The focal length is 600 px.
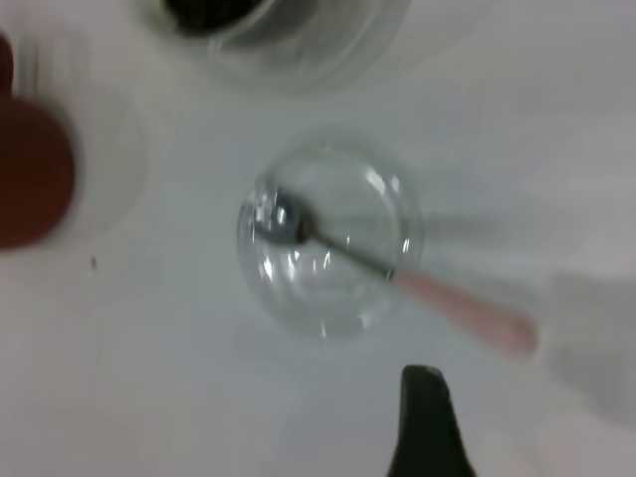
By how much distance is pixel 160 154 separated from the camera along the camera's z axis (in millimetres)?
334

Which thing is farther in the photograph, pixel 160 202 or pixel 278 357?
pixel 160 202

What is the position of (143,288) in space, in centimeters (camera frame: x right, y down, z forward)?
(-9.9, 2.8, 34.4)

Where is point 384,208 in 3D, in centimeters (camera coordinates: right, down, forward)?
(3.0, -1.3, 27.3)

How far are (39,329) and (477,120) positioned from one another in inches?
11.76

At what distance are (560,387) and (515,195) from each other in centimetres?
7.7

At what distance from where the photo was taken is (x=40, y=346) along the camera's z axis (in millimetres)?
389

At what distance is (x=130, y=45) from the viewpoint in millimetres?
342

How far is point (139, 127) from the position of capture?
341mm

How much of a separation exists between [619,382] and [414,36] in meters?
0.162

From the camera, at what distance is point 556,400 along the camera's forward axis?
9.40 inches

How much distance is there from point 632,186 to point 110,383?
293 millimetres

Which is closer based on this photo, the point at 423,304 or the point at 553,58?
the point at 553,58

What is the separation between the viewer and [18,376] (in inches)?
15.79

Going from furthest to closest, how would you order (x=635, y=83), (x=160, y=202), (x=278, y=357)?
(x=160, y=202)
(x=278, y=357)
(x=635, y=83)

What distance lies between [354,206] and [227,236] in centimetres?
7.4

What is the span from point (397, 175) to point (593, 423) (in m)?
0.126

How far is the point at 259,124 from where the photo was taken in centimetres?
30.4

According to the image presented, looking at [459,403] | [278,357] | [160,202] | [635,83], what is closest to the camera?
[635,83]

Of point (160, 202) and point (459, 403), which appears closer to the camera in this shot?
point (459, 403)

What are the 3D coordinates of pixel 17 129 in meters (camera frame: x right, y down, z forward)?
(-0.162, -0.058, 0.328)

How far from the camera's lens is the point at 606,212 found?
230 millimetres

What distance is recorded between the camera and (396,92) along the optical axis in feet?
0.882
